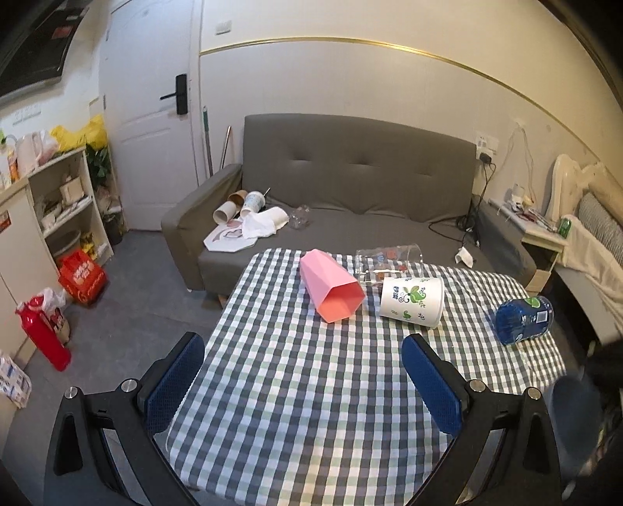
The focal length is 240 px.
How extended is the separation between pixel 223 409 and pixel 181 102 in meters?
1.46

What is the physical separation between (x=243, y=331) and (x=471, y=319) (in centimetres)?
34.7

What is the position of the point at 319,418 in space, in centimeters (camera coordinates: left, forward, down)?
(-1.8, 20.6, 15.2)

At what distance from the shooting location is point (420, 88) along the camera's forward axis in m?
0.81

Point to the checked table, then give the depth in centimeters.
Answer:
(311, 389), 23.4 centimeters

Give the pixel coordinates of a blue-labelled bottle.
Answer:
(523,318)

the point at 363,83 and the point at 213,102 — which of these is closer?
the point at 363,83

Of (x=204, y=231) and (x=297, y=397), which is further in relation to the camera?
(x=204, y=231)

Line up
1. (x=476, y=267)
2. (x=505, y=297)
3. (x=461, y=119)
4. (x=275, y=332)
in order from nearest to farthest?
(x=275, y=332) → (x=505, y=297) → (x=476, y=267) → (x=461, y=119)

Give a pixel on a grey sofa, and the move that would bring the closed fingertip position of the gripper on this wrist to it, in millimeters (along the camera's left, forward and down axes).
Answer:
(350, 182), offset (-223, 913, -424)

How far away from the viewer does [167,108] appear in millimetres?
1027

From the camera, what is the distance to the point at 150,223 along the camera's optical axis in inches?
60.69

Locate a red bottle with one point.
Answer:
(42, 334)

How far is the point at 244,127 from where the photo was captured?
3.550 feet

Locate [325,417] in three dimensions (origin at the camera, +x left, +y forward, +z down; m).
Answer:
(-0.024, 0.207, 0.151)

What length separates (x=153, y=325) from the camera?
0.91 metres

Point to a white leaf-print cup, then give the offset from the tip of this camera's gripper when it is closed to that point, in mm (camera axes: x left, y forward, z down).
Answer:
(412,301), offset (-138, 144, 9)

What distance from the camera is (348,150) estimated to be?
0.99m

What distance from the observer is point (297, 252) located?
0.44m

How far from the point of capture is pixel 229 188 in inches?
41.38

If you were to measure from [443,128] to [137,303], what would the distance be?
5.871 feet

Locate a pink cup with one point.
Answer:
[331,290]

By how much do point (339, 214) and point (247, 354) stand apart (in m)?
0.90
